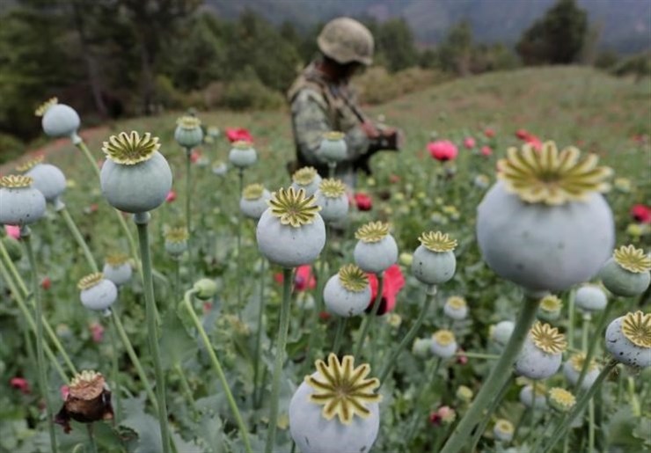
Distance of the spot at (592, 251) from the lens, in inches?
Roughly 60.0 in.
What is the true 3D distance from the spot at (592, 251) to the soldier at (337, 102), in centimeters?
Roughly 253.4 cm.
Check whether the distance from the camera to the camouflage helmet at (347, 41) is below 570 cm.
Yes.
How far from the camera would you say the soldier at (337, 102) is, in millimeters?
Roughly 3911 mm.
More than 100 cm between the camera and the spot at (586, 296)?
Yes.
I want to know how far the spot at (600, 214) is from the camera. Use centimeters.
Roughly 151.8 cm.
